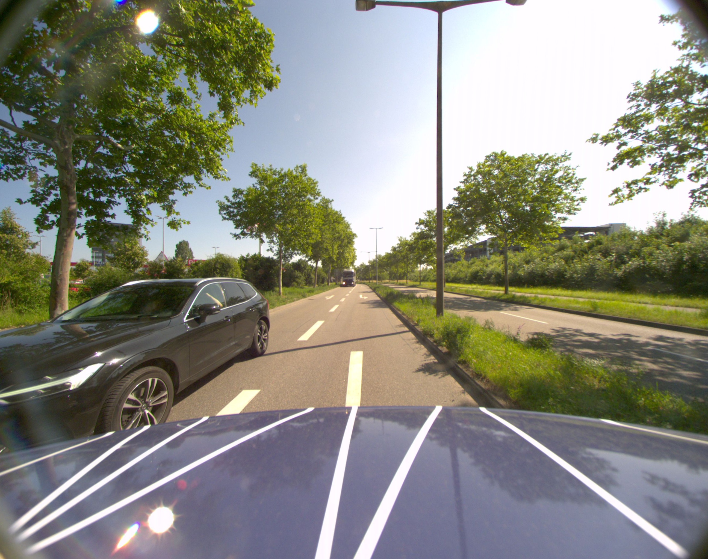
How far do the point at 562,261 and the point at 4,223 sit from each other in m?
46.9

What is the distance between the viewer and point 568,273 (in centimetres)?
2769

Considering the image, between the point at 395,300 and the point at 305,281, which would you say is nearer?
the point at 395,300

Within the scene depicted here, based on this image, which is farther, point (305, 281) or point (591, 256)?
point (305, 281)

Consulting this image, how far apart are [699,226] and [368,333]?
31.5 m

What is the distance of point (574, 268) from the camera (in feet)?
85.0

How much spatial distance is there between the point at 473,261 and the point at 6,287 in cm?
6851

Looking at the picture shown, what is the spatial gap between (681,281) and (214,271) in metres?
36.2

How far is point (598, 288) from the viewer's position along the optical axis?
22609mm

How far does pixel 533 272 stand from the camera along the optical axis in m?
31.2

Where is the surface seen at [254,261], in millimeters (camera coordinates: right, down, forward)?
(-13320, -2825, 33010)

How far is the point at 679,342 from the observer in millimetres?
6647

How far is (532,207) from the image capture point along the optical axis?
55.4ft

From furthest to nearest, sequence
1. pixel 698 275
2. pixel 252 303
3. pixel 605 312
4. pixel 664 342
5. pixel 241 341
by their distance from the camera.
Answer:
pixel 698 275 → pixel 605 312 → pixel 664 342 → pixel 252 303 → pixel 241 341

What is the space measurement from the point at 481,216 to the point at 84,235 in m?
20.5

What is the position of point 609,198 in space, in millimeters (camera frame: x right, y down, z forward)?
(10165, -3349, 9932)

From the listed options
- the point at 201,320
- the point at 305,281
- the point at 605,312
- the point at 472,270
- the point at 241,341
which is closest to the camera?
the point at 201,320

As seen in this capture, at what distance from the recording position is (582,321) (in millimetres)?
9945

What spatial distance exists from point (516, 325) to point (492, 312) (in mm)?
3753

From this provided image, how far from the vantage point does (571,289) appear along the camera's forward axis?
25.2 m

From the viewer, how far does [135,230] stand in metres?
7.58

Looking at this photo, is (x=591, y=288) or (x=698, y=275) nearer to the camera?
(x=698, y=275)

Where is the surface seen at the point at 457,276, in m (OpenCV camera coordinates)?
(23.76, -1.34, 57.80)
